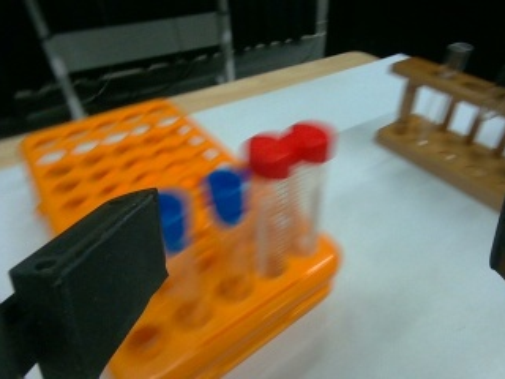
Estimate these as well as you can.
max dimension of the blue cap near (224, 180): 2.1 centimeters.
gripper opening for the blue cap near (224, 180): 1.1 centimeters.
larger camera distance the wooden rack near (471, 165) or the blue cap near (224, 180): The wooden rack.
